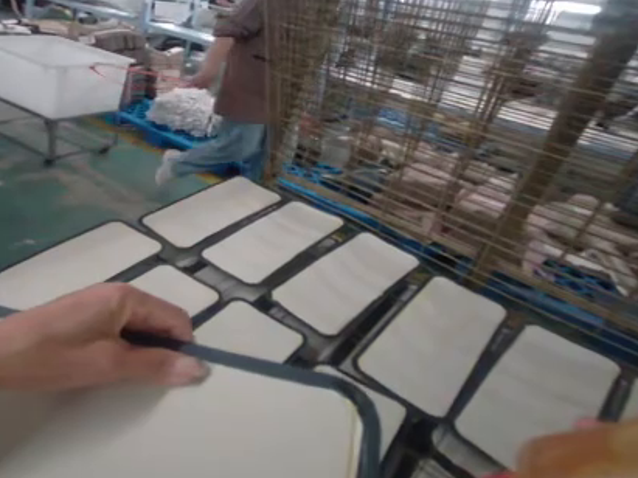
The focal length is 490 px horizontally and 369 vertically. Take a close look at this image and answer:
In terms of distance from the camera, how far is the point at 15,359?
0.731 ft

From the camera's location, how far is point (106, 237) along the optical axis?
92.5 centimetres

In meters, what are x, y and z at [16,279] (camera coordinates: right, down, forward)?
(-0.498, 0.089, 0.804)

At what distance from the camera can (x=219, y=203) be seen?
1.057m

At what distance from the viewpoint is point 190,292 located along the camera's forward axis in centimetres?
84.2

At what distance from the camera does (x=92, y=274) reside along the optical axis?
84.2cm

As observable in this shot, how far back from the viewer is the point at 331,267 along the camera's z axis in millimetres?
980

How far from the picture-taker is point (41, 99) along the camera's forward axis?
205.9 cm

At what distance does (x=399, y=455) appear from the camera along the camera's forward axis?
689mm

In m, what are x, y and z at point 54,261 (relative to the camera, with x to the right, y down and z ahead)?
(-0.468, 0.053, 0.859)

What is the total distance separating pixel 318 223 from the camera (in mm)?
1092

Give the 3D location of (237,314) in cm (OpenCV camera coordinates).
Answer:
(-13.5, 15.2, 84.6)
